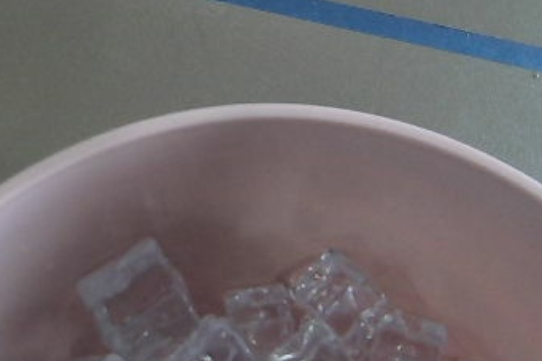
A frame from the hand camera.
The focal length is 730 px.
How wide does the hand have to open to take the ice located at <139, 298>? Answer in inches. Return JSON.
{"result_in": 1.0}
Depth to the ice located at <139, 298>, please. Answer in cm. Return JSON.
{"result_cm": 19.7}
